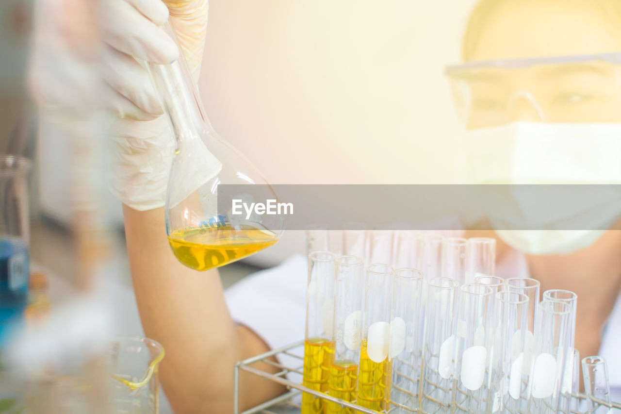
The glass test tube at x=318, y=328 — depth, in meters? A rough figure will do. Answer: Its depth is about 0.45 m.
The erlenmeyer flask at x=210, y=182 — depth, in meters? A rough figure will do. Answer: Its depth is about 0.40 m.
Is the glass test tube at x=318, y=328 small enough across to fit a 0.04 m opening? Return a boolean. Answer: True
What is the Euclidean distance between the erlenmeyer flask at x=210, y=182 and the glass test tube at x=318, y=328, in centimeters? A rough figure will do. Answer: Just about 12 cm.
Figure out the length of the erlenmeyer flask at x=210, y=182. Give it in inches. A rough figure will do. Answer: I'd guess 5 in.
